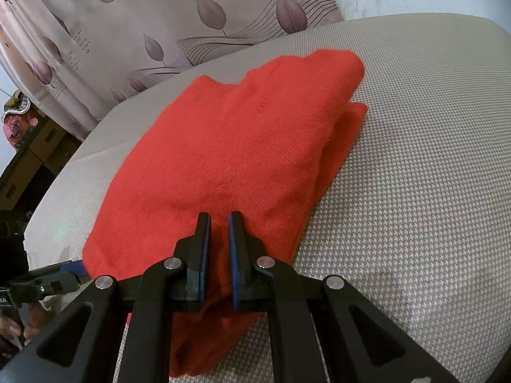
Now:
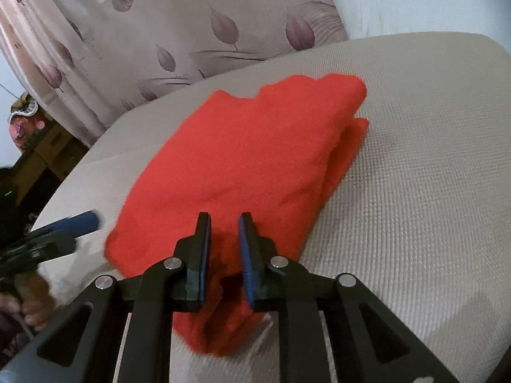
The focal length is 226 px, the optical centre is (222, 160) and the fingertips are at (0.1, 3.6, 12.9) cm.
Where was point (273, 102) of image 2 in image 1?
[260, 87]
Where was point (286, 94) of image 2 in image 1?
[274, 78]
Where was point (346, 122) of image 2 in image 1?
[342, 107]
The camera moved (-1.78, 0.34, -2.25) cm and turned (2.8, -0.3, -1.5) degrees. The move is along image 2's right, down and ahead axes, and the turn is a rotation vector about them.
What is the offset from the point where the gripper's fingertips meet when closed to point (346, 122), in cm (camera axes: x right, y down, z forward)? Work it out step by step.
Same point in image 1: (342, 107)
Lens distortion: too large to triangulate
Estimated depth ≈ 14.0 cm
Right of the camera ≈ 8.8 cm
Down from the camera ≈ -2.6 cm
From the fingertips = (right, down, depth) - fingertips = (8.8, -2.6, 14.0) - (0.1, 3.6, 12.9) = (8.7, -6.2, 1.1) cm
Would the fingertips close on that exact spot? no
